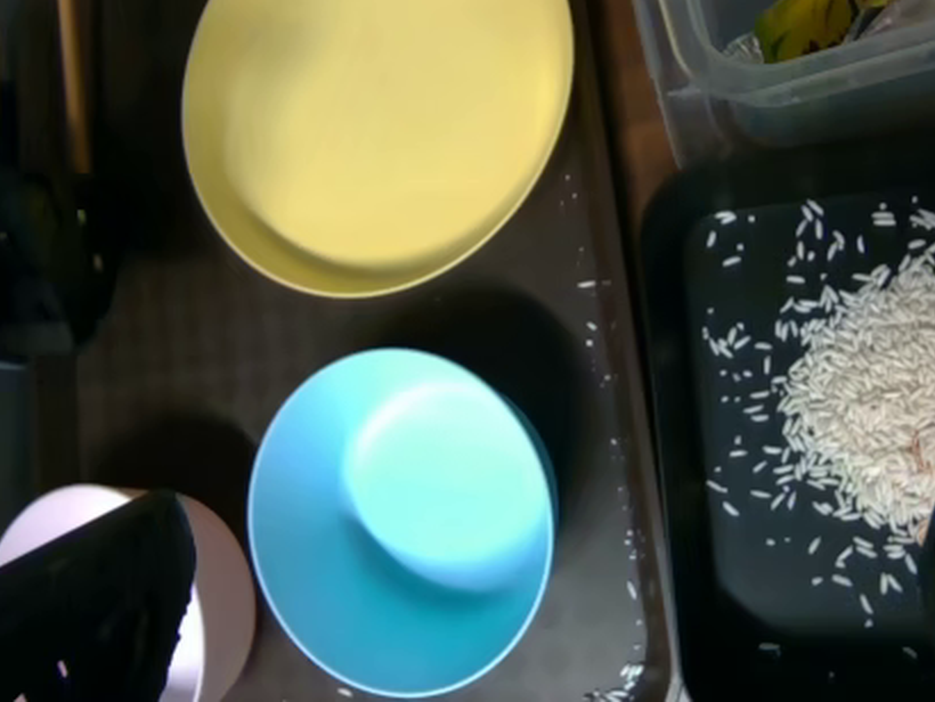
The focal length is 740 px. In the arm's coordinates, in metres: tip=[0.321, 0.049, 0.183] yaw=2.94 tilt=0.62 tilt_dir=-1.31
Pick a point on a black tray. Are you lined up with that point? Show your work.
Black tray: pixel (774, 641)
Where the gripper would land if lowered straight down: (704, 439)
Offset right in the picture ≈ 0.023 m
Offset up in the picture ≈ -0.071 m
Picture right, in the arm's axes = (cos(yaw), sin(yaw)) = (cos(2.94), sin(2.94)) = (-0.980, 0.200)
Picture up, in the arm's axes = (-sin(yaw), cos(yaw)) = (-0.200, -0.980)
Move = offset right × picture right + offset up × picture up = 0.023 × (-0.980, 0.200) + (-0.071) × (-0.200, -0.980) = (-0.008, 0.074) m
New position = tip + move = (0.321, 0.049) + (-0.008, 0.074) = (0.313, 0.123) m
Length of the move = √((-0.008)² + 0.074²) = 0.074 m
Lined up (within 0.02 m)? 0.074 ≥ 0.02, so no
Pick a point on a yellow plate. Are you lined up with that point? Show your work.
Yellow plate: pixel (379, 74)
Where the gripper would land if lowered straight down: (704, 439)
Offset right in the picture ≈ -0.137 m
Offset up in the picture ≈ 0.155 m
Picture right, in the arm's axes = (cos(yaw), sin(yaw)) = (cos(2.94), sin(2.94)) = (-0.980, 0.200)
Picture up, in the arm's axes = (-sin(yaw), cos(yaw)) = (-0.200, -0.980)
Move = offset right × picture right + offset up × picture up = -0.137 × (-0.980, 0.200) + 0.155 × (-0.200, -0.980) = (0.103, -0.179) m
New position = tip + move = (0.321, 0.049) + (0.103, -0.179) = (0.424, -0.130) m
Length of the move = √(0.103² + (-0.179)²) = 0.207 m
Lined up (within 0.02 m)? 0.207 ≥ 0.02, so no
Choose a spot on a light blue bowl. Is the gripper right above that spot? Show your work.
Light blue bowl: pixel (400, 482)
Where the gripper would land if lowered straight down: (704, 439)
Offset right in the picture ≈ -0.123 m
Offset up in the picture ≈ -0.021 m
Picture right, in the arm's axes = (cos(yaw), sin(yaw)) = (cos(2.94), sin(2.94)) = (-0.980, 0.200)
Picture up, in the arm's axes = (-sin(yaw), cos(yaw)) = (-0.200, -0.980)
Move = offset right × picture right + offset up × picture up = -0.123 × (-0.980, 0.200) + (-0.021) × (-0.200, -0.980) = (0.125, -0.004) m
New position = tip + move = (0.321, 0.049) + (0.125, -0.004) = (0.446, 0.045) m
Length of the move = √(0.125² + (-0.004)²) = 0.125 m
Lined up (within 0.02 m)? 0.125 ≥ 0.02, so no
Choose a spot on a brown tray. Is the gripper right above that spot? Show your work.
Brown tray: pixel (213, 340)
Where the gripper would land if lowered straight down: (704, 439)
Offset right in the picture ≈ -0.222 m
Offset up in the picture ≈ 0.038 m
Picture right, in the arm's axes = (cos(yaw), sin(yaw)) = (cos(2.94), sin(2.94)) = (-0.980, 0.200)
Picture up, in the arm's axes = (-sin(yaw), cos(yaw)) = (-0.200, -0.980)
Move = offset right × picture right + offset up × picture up = -0.222 × (-0.980, 0.200) + 0.038 × (-0.200, -0.980) = (0.210, -0.082) m
New position = tip + move = (0.321, 0.049) + (0.210, -0.082) = (0.531, -0.033) m
Length of the move = √(0.210² + (-0.082)²) = 0.225 m
Lined up (within 0.02 m)? 0.225 ≥ 0.02, so no
